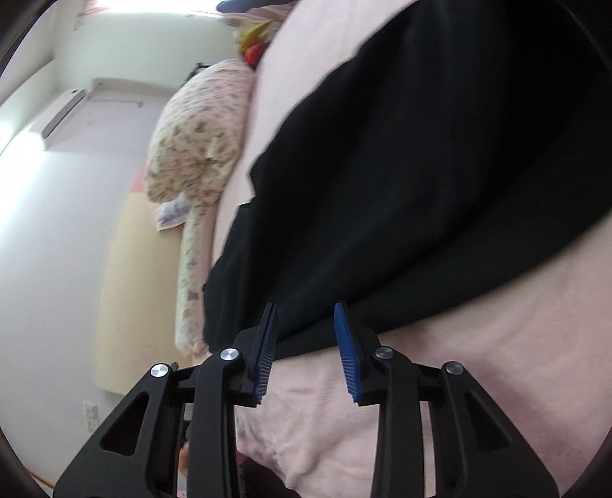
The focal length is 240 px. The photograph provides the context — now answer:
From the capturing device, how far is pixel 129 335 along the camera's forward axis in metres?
0.88

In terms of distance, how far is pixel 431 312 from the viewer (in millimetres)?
119

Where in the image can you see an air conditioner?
[63, 113]

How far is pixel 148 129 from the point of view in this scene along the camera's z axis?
1638mm

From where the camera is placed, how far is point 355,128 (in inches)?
6.74

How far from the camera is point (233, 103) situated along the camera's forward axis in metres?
0.68

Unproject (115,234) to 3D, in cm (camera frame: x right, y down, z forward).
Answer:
(-113.6, -8.3, 106.2)

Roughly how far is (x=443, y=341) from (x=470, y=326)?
20mm

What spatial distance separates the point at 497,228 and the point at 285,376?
0.25 meters

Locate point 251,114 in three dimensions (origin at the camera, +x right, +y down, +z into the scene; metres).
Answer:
(-0.208, -0.504, 0.768)

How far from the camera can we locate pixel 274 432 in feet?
0.81

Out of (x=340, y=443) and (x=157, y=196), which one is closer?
(x=340, y=443)

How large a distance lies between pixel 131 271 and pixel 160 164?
2.270ft

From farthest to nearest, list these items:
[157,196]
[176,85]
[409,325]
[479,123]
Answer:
[176,85], [157,196], [409,325], [479,123]

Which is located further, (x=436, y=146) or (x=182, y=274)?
(x=182, y=274)

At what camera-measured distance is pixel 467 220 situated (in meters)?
0.11

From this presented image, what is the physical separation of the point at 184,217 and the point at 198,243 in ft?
1.60

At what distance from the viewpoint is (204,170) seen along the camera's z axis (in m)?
0.81

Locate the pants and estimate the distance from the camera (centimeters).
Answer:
[421,172], 12.8 centimeters
